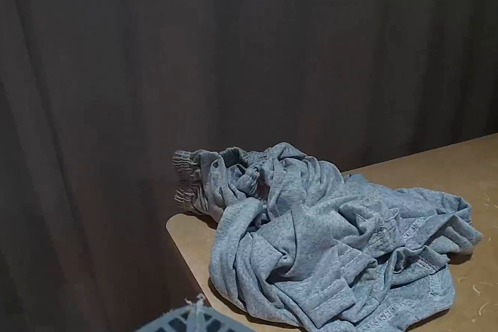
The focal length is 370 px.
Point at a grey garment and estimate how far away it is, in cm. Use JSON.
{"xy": [321, 251], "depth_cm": 22.7}
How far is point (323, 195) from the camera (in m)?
0.275
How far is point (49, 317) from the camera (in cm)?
100.0
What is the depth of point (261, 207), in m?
0.247
